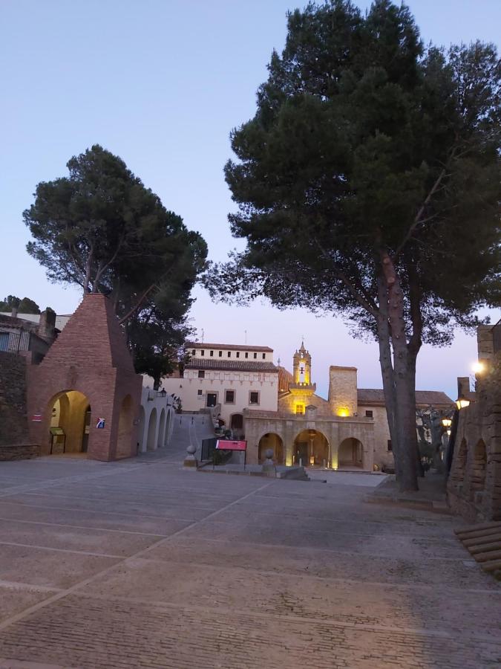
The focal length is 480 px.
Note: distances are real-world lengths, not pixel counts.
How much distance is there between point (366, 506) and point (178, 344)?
68.6ft

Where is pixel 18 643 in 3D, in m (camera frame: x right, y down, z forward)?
(-1.60, 2.13, 3.28)

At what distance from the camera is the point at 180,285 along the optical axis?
27.1 m

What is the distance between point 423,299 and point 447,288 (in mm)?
2273

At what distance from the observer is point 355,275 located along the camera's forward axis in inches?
621

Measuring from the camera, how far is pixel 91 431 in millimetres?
19672

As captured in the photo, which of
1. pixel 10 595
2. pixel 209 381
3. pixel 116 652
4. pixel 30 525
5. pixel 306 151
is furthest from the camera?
pixel 209 381

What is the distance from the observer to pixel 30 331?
25656mm

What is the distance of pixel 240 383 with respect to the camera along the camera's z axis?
50.3 m

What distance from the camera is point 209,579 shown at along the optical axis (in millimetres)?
4957

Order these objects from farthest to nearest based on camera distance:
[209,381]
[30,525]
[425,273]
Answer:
[209,381] → [425,273] → [30,525]

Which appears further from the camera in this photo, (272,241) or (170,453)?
(170,453)

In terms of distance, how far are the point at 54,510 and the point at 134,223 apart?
66.4 feet

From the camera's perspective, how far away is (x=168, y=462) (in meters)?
21.1

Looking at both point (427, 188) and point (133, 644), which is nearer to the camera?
point (133, 644)

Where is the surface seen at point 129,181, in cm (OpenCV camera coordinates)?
(-715, -902, 2811)

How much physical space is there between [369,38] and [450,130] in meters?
3.46

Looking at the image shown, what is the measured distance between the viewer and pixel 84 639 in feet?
11.1

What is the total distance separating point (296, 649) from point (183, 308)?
2571cm

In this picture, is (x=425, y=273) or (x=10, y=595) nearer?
(x=10, y=595)

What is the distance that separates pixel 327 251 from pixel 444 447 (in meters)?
12.8

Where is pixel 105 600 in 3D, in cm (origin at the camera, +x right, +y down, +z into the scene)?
(-126, 231, 413)

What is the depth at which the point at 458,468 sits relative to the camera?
11.5 m
